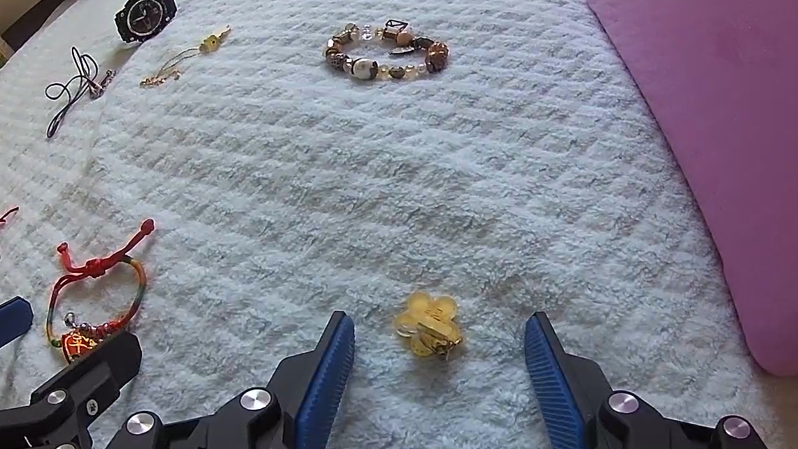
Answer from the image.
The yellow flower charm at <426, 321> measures 19 mm across.
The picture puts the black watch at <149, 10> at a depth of 270 mm.
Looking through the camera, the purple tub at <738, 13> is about 85 mm away.
